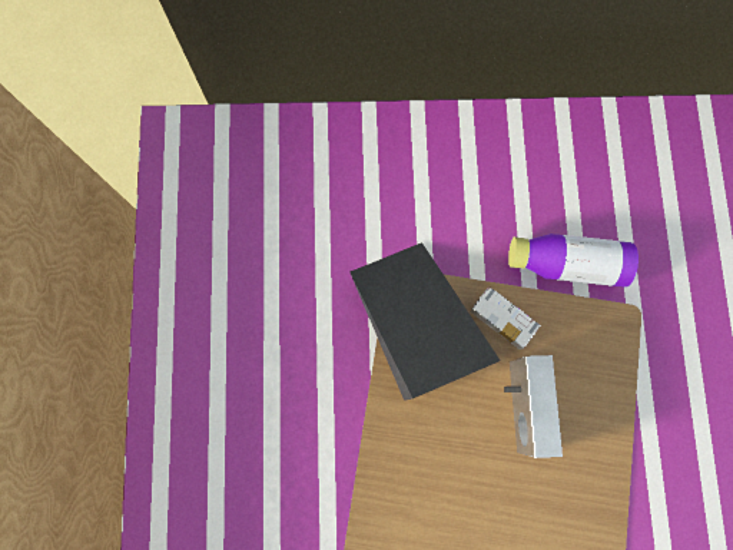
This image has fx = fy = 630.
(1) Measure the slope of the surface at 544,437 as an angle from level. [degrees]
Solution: 0 degrees
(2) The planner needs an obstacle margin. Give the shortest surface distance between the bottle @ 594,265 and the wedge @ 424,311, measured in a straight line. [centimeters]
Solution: 6.8 cm
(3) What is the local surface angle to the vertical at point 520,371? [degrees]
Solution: 1 degree
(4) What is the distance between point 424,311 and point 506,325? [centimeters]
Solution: 8.8 cm
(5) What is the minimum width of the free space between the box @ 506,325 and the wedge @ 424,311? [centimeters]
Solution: 1.5 cm
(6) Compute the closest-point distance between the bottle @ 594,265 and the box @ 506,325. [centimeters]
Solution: 2.9 cm
